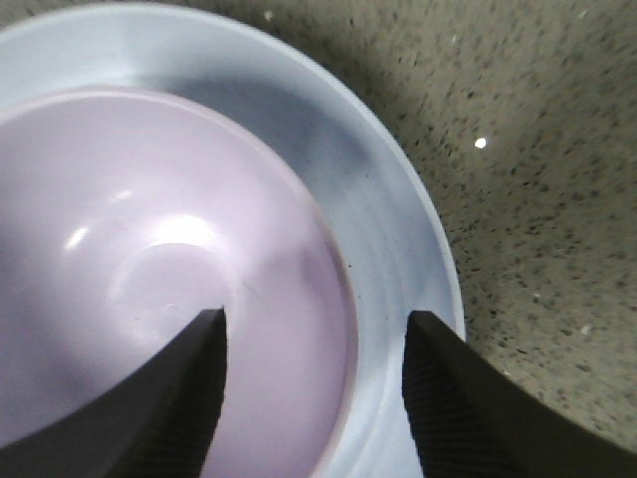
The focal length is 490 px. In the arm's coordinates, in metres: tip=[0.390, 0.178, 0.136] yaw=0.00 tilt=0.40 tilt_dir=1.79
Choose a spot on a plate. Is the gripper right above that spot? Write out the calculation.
Plate: pixel (206, 59)
Spot straight below the gripper: (324, 327)
Gap right in the image ≈ -0.043 m
Gap up in the image ≈ 0.087 m
Image right, in the arm's axes = (cos(yaw), sin(yaw)) = (cos(0.00), sin(0.00)) = (1.000, 0.000)
Image up, in the arm's axes = (-sin(yaw), cos(yaw)) = (0.000, 1.000)
Move = gap right × image right + gap up × image up = -0.043 × (1.000, 0.000) + 0.087 × (0.000, 1.000) = (-0.043, 0.087) m
Target = tip + move = (0.390, 0.178) + (-0.043, 0.087) = (0.347, 0.265) m
Distance to move = √((-0.043)² + 0.087²) = 0.097 m
Lined up (within 0.02 m)? 0.097 ≥ 0.02, so no
